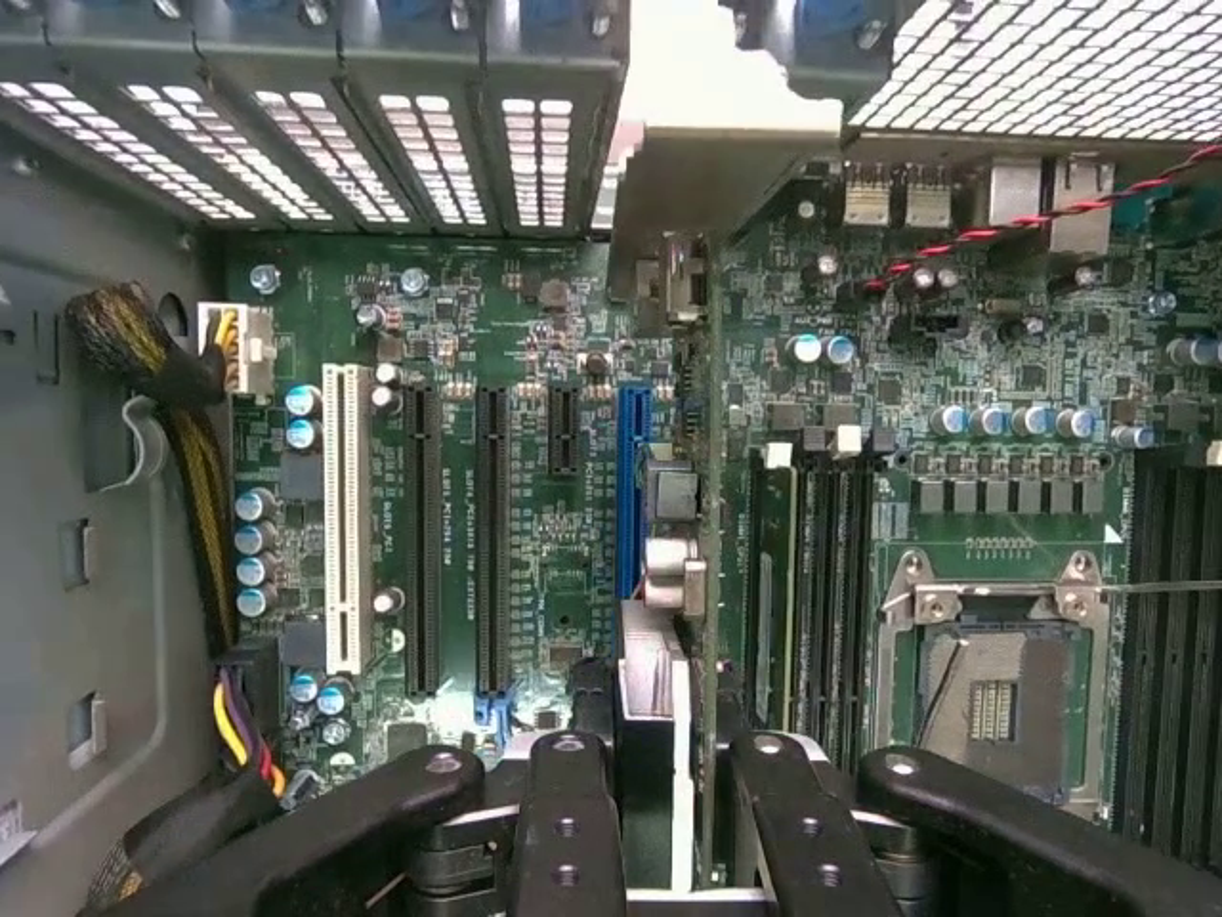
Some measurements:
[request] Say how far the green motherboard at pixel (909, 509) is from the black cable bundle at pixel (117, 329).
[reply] 211 millimeters
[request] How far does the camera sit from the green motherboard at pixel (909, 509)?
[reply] 231 millimeters
